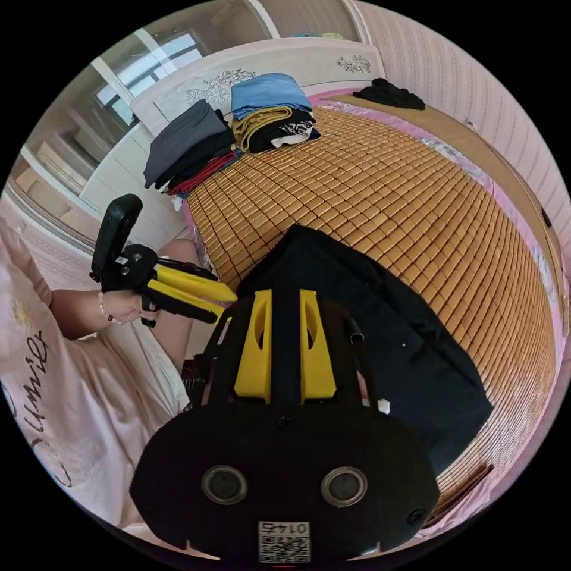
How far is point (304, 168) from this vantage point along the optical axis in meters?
0.36

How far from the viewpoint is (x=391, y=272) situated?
0.767 feet

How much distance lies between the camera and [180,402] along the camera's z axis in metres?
0.25

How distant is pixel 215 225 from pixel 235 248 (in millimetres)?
103

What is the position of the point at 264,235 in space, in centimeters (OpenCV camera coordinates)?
(-3.6, -10.5, 30.9)

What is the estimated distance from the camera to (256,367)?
66 millimetres

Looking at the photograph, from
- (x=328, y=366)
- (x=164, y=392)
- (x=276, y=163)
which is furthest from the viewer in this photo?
(x=276, y=163)

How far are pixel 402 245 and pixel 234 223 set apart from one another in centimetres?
33.6

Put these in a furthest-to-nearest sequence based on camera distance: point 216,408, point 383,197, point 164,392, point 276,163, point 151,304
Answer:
point 276,163, point 383,197, point 164,392, point 151,304, point 216,408

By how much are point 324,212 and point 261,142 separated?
0.34 meters

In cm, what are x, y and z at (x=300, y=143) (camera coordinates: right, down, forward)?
(5.1, -45.8, 40.1)

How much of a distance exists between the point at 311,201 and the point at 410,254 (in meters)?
0.21

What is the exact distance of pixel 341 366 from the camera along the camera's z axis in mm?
66

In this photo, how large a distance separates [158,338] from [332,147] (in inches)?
25.19

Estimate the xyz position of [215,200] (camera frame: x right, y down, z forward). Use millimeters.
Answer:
(-187, -245, 393)

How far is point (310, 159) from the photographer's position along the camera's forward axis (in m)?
0.36

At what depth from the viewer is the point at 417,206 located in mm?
253

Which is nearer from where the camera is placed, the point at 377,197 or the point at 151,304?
the point at 151,304

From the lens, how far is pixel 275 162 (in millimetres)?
385

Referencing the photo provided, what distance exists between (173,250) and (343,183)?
0.42 meters

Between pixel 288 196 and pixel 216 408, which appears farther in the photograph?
pixel 288 196

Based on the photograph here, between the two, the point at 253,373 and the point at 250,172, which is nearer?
the point at 253,373

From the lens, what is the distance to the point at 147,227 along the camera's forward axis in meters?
0.92
